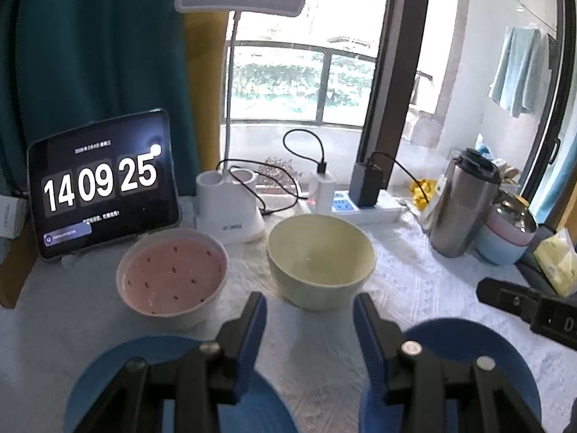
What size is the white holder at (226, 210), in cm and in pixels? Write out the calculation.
Physical span ≈ 9.5 cm
Edge pixels: (225, 176), (231, 243)
Span in pixels = √((231 − 225)² + (243 − 176)²) = 67 px
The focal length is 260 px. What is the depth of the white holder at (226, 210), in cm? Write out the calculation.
Depth = focal length × physical span / span in pixels = 260 × 9.5 / 67 = 36.9 cm
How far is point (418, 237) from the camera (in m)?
0.420
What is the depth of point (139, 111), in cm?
28.7
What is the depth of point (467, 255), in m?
0.392
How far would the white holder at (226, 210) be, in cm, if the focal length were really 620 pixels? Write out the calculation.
Depth = focal length × physical span / span in pixels = 620 × 9.5 / 67 = 87.9 cm
